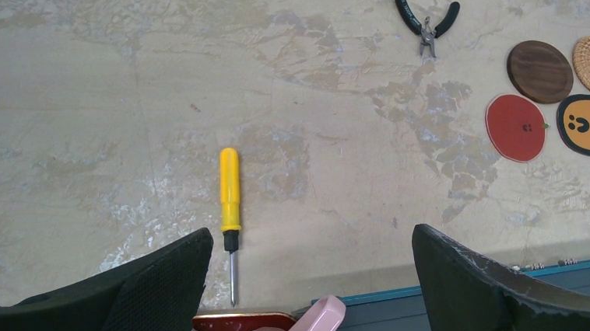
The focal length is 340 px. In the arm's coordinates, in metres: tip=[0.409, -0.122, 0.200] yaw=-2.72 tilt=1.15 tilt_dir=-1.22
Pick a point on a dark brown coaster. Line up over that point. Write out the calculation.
Dark brown coaster: at (541, 75)
Where the gripper would land: (294, 259)
Gap right in the picture ≈ 0.301 m
Gap up in the picture ≈ 0.229 m
Picture right, in the arm's axes = (cos(yaw), sin(yaw)) = (cos(-2.72), sin(-2.72)) = (-0.912, -0.409)
Picture up, in the arm's axes = (-sin(yaw), cos(yaw)) = (0.409, -0.912)
Move = gap right * picture right + gap up * picture up = 0.301 * (-0.912, -0.409) + 0.229 * (0.409, -0.912) = (-0.181, -0.332) m
New position = tip + move = (0.409, -0.122) + (-0.181, -0.332) = (0.228, -0.454) m
Distance to move = sqrt((-0.181)^2 + (-0.332)^2) = 0.378 m
Lined up before moving (within 0.02 m)? 0.378 >= 0.02, so no
